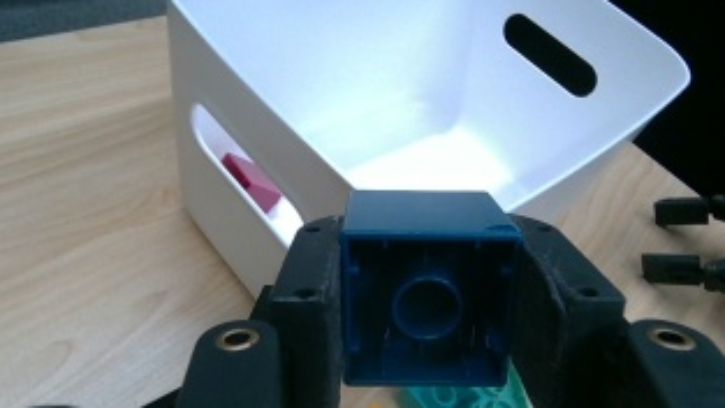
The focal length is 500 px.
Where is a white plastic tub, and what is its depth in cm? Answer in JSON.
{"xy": [353, 79], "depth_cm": 36.8}
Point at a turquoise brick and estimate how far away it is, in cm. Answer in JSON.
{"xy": [438, 406], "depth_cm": 26.0}
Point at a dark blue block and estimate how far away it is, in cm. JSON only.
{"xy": [459, 270], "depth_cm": 9.5}
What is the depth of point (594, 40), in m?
0.33
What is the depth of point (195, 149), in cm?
24.0
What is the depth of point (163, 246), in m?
0.29
